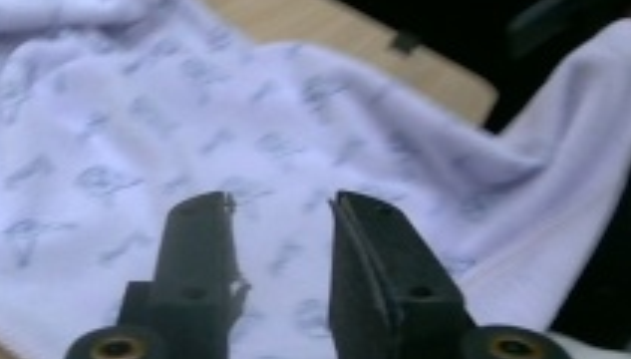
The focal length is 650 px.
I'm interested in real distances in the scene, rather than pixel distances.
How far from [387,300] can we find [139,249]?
203mm

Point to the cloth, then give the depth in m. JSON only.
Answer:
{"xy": [61, 130], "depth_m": 0.304}

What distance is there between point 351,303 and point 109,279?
0.176m

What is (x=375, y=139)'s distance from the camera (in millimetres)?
383

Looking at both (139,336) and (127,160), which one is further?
(127,160)

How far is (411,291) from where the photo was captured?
0.079 metres

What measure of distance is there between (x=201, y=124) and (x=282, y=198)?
2.66 inches

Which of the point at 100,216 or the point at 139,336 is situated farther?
the point at 100,216

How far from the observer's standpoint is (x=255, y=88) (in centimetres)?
39.8

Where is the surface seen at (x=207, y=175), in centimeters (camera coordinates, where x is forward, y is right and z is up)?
(32.3, -5.5, 0.2)

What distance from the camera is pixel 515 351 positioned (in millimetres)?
75

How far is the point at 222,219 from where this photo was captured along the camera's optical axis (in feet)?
0.323

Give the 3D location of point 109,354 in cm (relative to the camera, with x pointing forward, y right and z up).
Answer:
(6.8, -2.3, -1.9)

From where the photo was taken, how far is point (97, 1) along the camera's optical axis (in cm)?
37.1

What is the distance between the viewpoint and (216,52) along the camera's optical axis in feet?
1.392

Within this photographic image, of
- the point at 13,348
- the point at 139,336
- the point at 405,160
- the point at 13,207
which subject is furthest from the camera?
the point at 405,160

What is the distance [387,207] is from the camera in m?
0.103

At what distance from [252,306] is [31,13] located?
203 mm
